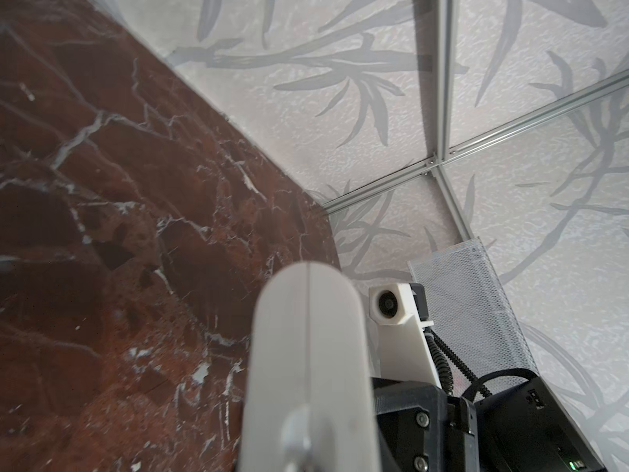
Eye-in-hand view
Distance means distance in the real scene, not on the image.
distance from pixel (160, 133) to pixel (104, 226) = 0.14m.
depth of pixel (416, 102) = 0.60m.
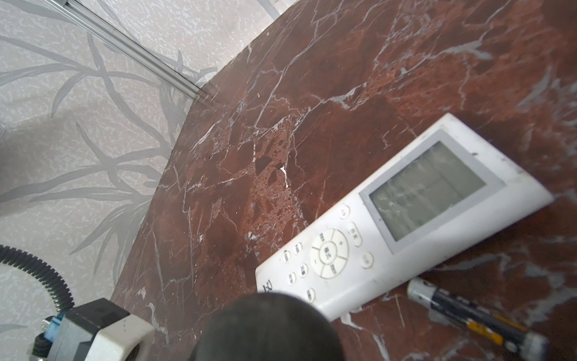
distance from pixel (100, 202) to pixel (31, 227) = 0.14m.
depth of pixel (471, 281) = 0.12m.
